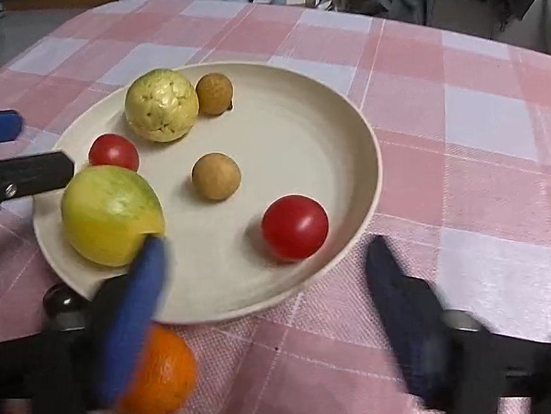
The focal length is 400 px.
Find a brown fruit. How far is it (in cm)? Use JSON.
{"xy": [215, 87], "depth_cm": 26.3}
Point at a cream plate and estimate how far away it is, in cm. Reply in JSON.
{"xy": [290, 133], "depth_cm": 25.3}
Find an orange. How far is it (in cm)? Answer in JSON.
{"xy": [166, 377], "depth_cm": 12.2}
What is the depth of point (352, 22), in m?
0.392
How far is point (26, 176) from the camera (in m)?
0.152
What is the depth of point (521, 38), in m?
0.887
